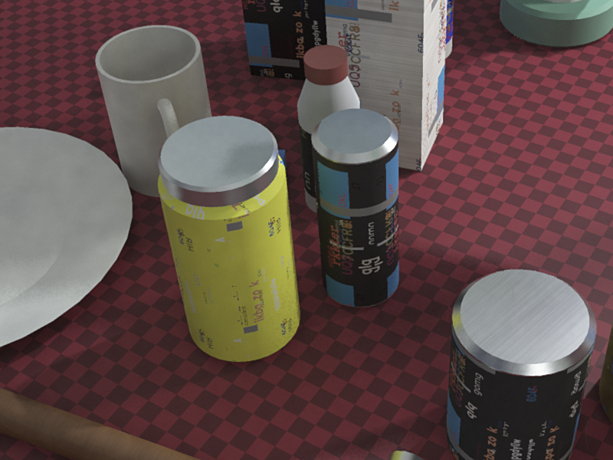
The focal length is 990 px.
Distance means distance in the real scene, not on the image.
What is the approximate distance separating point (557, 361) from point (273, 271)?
0.603 feet

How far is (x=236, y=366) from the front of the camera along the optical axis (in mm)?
642

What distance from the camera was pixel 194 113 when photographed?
2.410 feet

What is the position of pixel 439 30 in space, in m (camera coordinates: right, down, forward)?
(0.099, -0.149, 0.734)

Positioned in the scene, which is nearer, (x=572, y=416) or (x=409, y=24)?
(x=572, y=416)

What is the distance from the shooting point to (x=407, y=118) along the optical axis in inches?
29.23

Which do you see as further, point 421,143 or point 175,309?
point 421,143

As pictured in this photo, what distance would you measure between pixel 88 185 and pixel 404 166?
24.7cm

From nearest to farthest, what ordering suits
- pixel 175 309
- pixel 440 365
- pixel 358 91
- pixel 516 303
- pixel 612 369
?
1. pixel 516 303
2. pixel 612 369
3. pixel 440 365
4. pixel 175 309
5. pixel 358 91

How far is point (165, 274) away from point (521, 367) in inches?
11.97

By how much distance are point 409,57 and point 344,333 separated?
0.668 ft

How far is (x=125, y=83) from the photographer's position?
70.1 centimetres

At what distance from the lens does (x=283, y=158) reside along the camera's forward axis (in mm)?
769

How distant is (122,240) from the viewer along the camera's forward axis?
70.9cm

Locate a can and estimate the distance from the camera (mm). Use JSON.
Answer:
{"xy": [517, 367], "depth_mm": 490}

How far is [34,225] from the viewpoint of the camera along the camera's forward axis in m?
0.751

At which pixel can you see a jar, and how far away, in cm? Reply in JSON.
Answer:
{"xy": [231, 236], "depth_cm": 56.2}

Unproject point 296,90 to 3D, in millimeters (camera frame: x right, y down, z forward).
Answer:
(-9, -123, 865)

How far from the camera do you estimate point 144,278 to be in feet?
2.318

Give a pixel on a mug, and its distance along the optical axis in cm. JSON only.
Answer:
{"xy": [152, 100], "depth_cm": 70.8}
